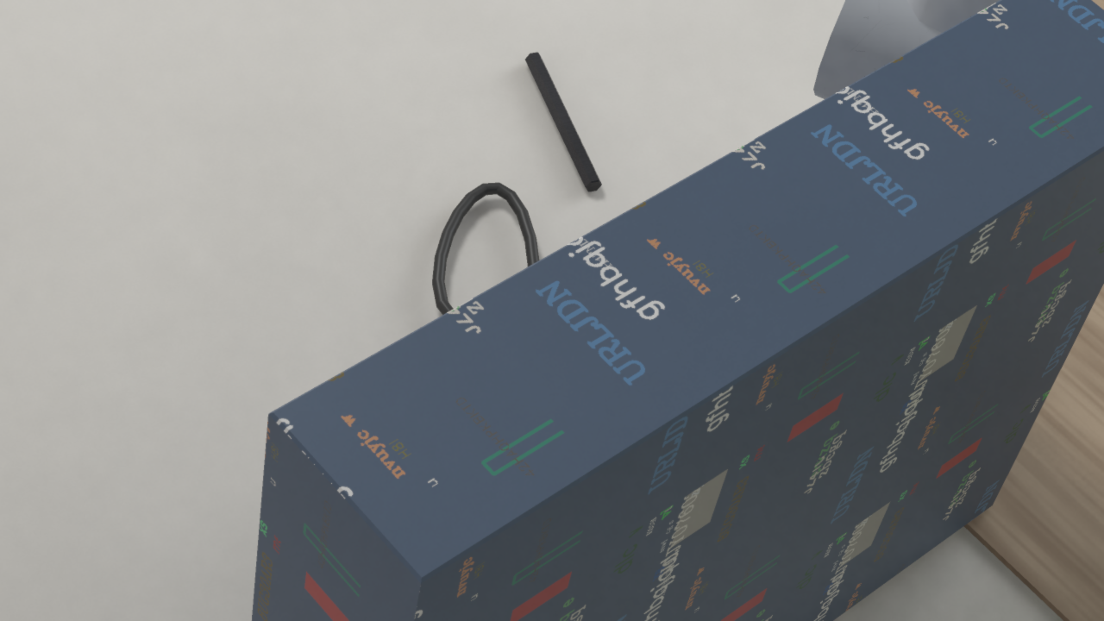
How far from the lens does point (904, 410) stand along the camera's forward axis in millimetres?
684

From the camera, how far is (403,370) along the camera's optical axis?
565 millimetres

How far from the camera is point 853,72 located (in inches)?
29.80

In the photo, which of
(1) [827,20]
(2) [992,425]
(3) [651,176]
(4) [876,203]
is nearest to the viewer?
(4) [876,203]

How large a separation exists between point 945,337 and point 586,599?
13.4 centimetres

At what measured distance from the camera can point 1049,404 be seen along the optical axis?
864 mm

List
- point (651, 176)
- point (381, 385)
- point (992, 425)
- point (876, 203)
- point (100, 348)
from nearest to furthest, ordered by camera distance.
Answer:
point (381, 385) < point (876, 203) < point (992, 425) < point (100, 348) < point (651, 176)

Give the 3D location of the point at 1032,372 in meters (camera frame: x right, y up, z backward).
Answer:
(0.153, -0.020, -0.749)

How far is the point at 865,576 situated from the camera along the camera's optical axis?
0.78 metres

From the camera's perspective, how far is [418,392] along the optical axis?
22.09 inches

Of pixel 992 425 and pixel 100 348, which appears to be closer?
pixel 992 425

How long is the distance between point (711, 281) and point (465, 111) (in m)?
0.34

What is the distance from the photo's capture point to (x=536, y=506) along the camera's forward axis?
54.5cm

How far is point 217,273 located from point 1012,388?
0.945 ft

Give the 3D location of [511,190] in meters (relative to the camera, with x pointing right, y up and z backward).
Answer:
(-0.015, 0.045, -0.887)

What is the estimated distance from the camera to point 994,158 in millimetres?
638

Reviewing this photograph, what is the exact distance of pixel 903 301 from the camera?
620 millimetres

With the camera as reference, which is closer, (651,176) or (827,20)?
(651,176)

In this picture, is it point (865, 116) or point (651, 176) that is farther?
point (651, 176)

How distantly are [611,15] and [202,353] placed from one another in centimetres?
24.2

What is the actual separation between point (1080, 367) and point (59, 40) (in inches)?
16.07

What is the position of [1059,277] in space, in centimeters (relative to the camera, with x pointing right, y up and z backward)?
(15.0, 1.0, -69.9)

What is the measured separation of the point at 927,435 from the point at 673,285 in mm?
157
